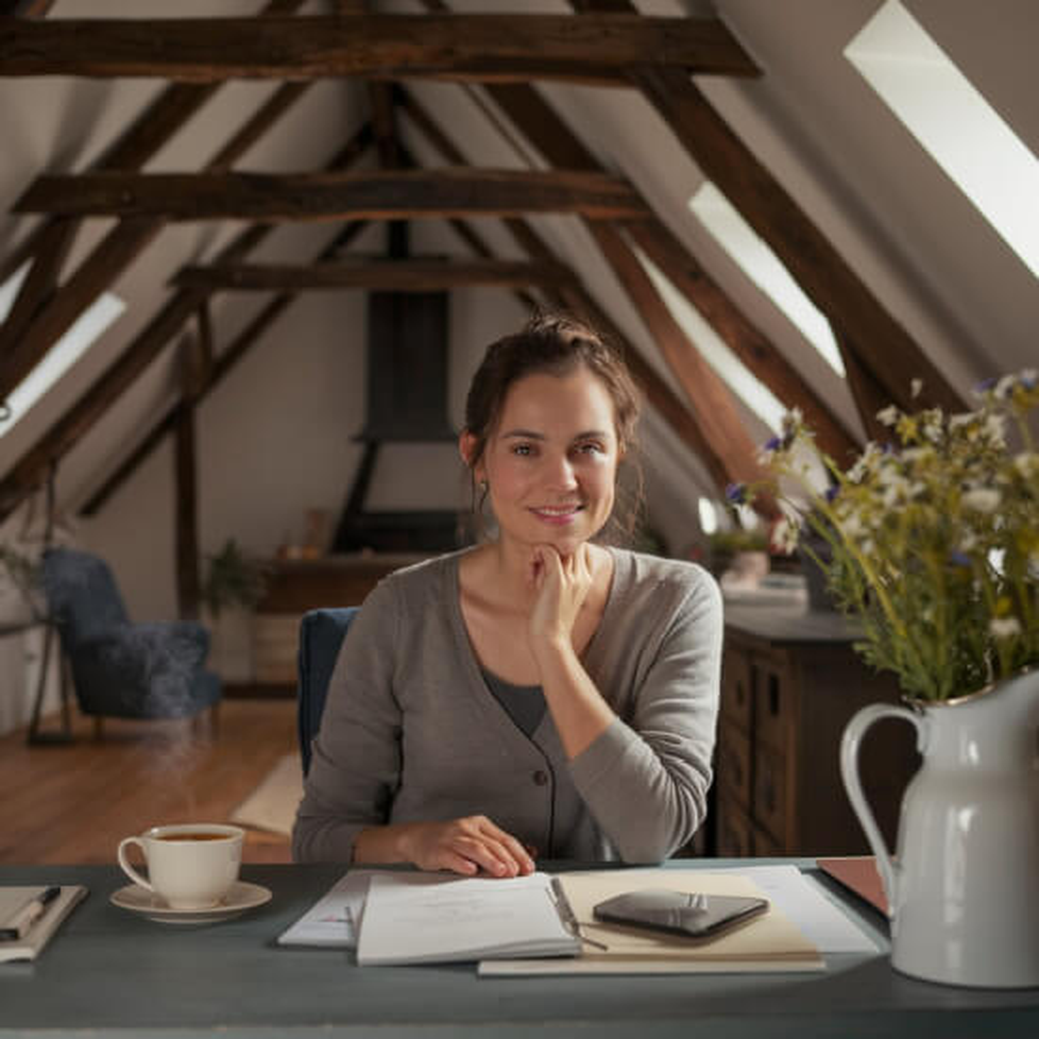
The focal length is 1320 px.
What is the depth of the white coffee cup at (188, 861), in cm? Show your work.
Endpoints: (117, 859), (242, 859)
True span ≈ 10.7 cm
Apparent span = 242 - 117 = 125 px
Distance = focal length · true span / apparent span = 1320 · 10.7 / 125 = 113.0 cm
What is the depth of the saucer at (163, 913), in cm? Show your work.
Endpoints: (110, 901), (272, 895)
True span ≈ 14.1 cm
Apparent span = √((272 - 110)² + (901 - 895)²) = 162 px
Distance = focal length · true span / apparent span = 1320 · 14.1 / 162 = 114.9 cm
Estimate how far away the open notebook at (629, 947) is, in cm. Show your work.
Endpoints: (477, 969), (825, 964)
True span ≈ 26.3 cm
Apparent span = √((825 - 477)² + (969 - 964)²) = 348 px
Distance = focal length · true span / apparent span = 1320 · 26.3 / 348 = 99.8 cm
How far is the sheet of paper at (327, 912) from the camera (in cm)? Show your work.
Endpoints: (289, 947), (370, 871)
True span ≈ 9.2 cm
Apparent span = √((370 - 289)² + (947 - 871)²) = 111 px
Distance = focal length · true span / apparent span = 1320 · 9.2 / 111 = 109.4 cm
